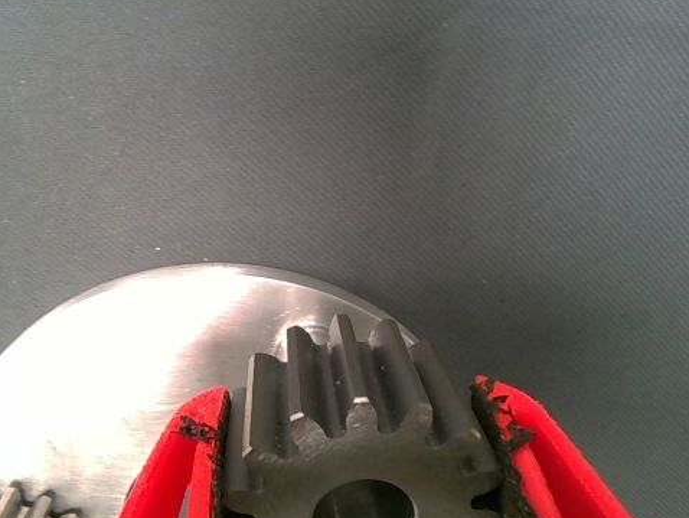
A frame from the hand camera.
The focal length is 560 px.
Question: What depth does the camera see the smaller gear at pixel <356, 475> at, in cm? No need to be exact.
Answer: Around 8 centimetres.

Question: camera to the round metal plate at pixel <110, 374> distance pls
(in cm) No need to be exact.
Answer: Around 13 centimetres.

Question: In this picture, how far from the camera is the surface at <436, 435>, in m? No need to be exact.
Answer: Around 0.08 metres.

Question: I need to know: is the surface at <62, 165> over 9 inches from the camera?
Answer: No.

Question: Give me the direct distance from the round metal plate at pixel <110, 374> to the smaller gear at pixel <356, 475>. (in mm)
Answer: Around 75 millimetres.

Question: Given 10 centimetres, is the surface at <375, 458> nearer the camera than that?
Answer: Yes.

